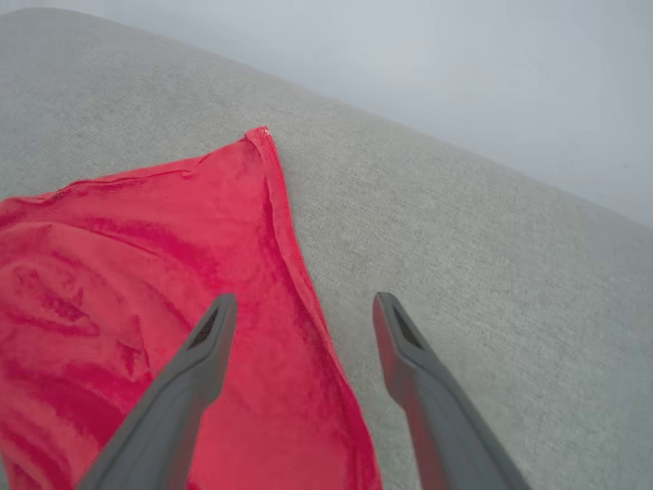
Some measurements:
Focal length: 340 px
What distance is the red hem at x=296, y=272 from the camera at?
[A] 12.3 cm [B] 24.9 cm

B

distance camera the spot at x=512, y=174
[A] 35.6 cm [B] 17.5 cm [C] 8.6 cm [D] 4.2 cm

A

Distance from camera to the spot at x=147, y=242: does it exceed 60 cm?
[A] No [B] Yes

A

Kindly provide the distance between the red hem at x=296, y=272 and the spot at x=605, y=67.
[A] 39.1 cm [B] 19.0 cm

A

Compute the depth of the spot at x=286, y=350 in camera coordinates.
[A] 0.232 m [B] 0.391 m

A

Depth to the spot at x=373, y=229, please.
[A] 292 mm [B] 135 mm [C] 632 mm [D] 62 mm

A

